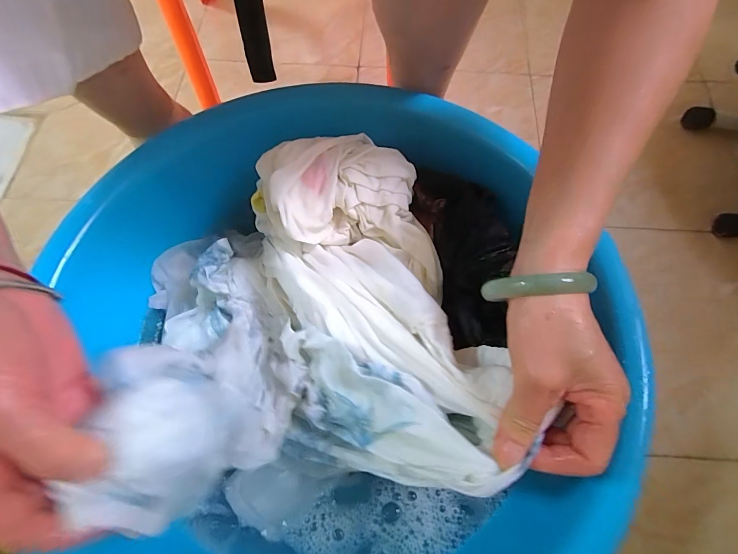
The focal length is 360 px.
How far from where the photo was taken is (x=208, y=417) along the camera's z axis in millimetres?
210

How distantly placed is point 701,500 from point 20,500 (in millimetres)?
609

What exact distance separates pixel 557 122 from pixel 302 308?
0.239 meters

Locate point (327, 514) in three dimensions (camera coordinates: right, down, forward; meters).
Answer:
(-0.035, 0.206, 0.312)

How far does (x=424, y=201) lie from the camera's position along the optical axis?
35.8 centimetres

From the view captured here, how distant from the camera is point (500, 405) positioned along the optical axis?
231 mm

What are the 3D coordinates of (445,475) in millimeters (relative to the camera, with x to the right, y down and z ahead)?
(48, 123, 222)

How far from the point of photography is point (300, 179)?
0.324 metres

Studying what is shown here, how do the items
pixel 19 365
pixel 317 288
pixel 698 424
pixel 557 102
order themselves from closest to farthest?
pixel 19 365 → pixel 557 102 → pixel 317 288 → pixel 698 424

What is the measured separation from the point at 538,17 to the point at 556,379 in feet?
2.463

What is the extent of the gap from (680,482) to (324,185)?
52.1 centimetres

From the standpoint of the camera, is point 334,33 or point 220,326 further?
point 334,33

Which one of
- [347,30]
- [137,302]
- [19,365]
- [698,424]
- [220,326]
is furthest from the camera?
[347,30]

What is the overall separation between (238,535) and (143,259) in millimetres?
287

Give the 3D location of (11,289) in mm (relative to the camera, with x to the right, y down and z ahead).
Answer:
(-185, 7, 191)

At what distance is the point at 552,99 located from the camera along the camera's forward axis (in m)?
0.251

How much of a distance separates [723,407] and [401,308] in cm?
45.9

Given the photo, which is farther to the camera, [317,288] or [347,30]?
[347,30]

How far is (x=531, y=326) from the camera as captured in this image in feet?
0.677

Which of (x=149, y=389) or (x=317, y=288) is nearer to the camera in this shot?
(x=149, y=389)

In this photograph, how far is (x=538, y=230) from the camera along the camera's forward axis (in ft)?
0.730

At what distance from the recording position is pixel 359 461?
0.260m

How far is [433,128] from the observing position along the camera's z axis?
1.245 ft
